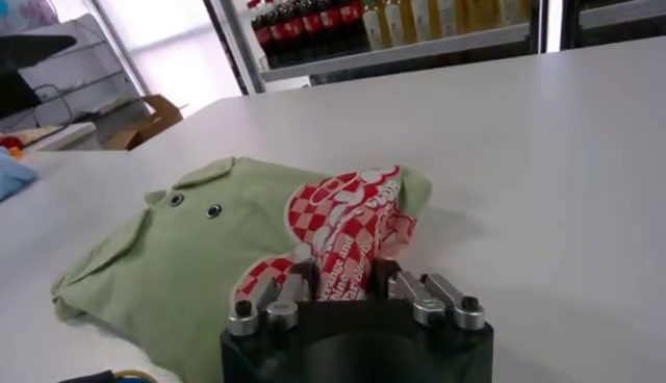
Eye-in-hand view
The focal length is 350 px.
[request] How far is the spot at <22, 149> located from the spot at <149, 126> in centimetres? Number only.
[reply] 154
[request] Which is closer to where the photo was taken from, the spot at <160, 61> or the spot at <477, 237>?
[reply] spot at <477, 237>
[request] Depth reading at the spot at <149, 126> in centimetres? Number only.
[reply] 254
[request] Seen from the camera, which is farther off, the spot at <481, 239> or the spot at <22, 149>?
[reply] spot at <22, 149>
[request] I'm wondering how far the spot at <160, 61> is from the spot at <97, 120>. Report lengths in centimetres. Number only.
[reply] 71
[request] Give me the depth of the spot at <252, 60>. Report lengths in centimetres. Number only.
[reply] 209
